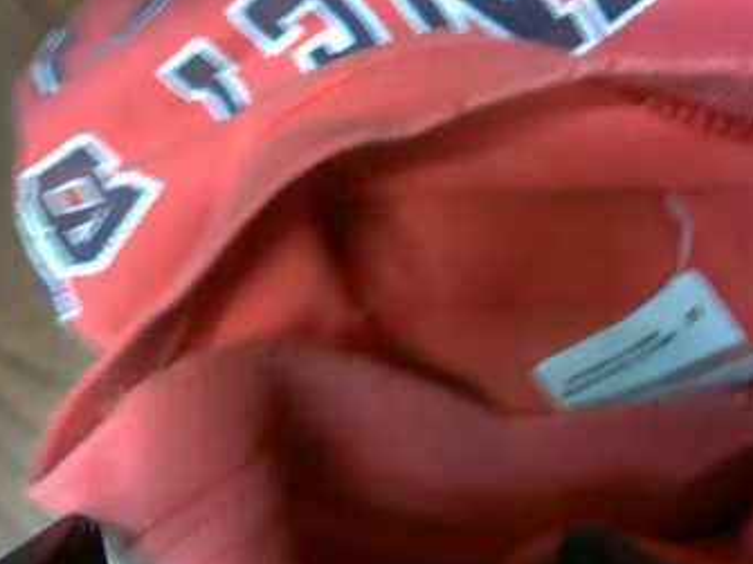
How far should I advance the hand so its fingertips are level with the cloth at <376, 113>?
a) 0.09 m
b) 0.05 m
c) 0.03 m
b
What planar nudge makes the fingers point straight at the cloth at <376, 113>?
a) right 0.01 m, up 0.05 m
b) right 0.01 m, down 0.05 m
a
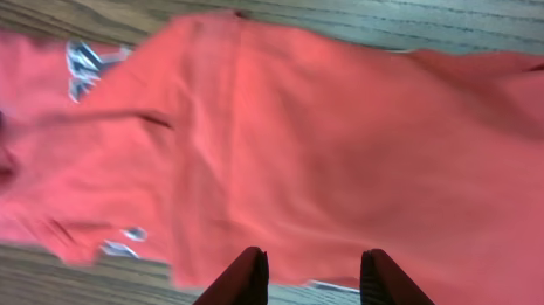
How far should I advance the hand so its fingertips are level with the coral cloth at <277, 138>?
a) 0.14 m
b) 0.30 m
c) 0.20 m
a
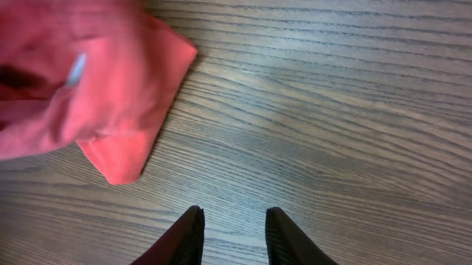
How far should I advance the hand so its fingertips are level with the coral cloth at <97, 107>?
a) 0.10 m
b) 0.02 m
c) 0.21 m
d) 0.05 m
a
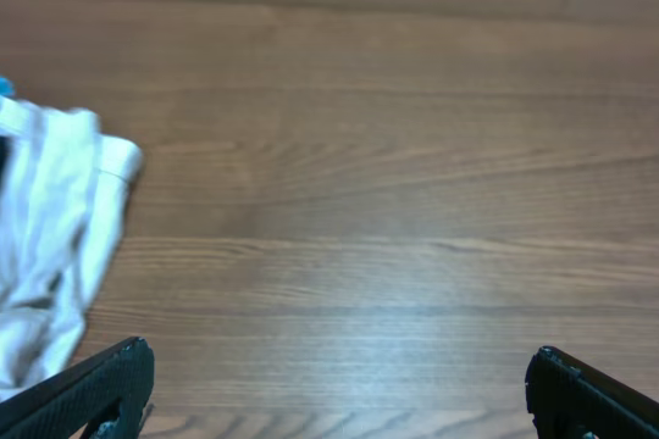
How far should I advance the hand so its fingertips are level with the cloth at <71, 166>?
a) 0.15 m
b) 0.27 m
b
